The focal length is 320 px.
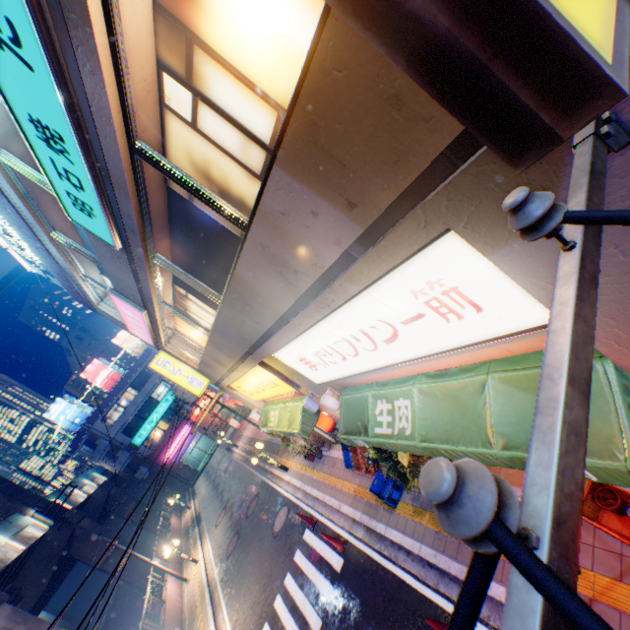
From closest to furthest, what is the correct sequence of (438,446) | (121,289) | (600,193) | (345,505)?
(600,193)
(438,446)
(121,289)
(345,505)

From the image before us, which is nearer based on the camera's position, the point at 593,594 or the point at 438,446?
the point at 438,446

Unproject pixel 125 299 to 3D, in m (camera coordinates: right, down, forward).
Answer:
(-5.34, -0.43, 8.88)

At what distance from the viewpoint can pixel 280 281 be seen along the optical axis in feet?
13.5

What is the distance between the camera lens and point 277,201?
2.95 m

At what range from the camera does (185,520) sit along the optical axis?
3152 centimetres

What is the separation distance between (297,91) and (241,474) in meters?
27.2

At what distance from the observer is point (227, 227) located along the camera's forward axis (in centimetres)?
485

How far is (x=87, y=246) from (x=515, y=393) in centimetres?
1087

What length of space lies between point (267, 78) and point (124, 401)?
163 feet

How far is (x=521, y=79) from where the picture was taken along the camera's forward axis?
872 millimetres

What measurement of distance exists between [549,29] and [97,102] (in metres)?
3.73

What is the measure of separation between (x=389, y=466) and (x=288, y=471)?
10120mm

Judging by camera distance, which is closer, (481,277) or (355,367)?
(481,277)

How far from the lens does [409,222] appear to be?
8.02 feet

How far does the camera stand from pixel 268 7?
229 cm

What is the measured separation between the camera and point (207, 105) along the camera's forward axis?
3230 millimetres

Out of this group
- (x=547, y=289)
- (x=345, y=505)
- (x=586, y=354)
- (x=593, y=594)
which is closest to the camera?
(x=586, y=354)

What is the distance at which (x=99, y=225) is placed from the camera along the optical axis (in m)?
5.32

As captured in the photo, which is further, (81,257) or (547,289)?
(81,257)

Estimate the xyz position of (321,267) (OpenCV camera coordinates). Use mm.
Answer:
(70, -523, 3451)

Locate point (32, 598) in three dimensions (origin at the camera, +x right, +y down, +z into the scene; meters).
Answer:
(-19.04, 19.17, 21.27)

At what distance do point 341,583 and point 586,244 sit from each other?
11.3 meters
